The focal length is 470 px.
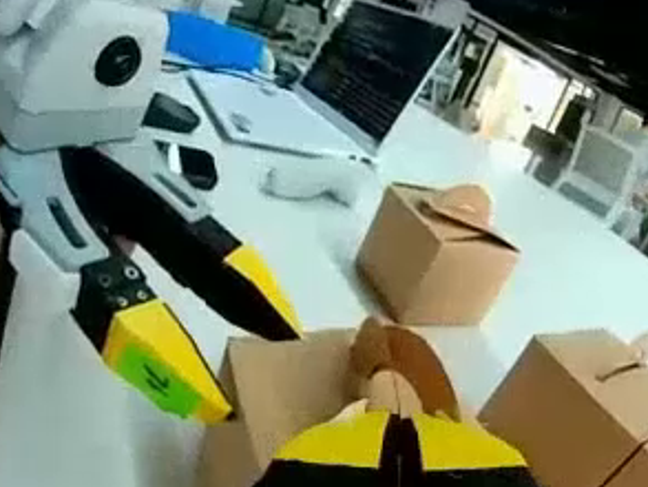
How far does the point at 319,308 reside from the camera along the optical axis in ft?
1.177

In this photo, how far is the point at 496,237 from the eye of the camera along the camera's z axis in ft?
1.222

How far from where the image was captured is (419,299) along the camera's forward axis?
1.192 feet

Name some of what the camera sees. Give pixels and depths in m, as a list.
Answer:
- box [281,403]: 0.151 m
- laptop [374,71]: 0.764 m

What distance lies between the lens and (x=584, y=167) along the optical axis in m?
2.469

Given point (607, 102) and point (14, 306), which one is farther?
point (607, 102)

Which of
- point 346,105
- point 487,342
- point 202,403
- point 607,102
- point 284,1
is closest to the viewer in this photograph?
point 202,403

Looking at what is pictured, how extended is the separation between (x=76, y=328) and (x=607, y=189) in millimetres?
2798

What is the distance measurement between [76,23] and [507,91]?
18.046ft

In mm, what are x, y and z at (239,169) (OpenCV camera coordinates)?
(-100, -85, 536)

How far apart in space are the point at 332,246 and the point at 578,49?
17.428ft

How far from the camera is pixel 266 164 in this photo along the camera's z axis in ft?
1.892

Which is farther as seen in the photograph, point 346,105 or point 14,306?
point 346,105

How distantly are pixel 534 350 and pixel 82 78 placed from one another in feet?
0.889

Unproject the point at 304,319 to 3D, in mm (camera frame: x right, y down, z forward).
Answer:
(-15, 56, 340)

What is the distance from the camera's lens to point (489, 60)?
4844mm

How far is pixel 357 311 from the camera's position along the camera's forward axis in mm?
373

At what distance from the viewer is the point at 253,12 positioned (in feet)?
17.528
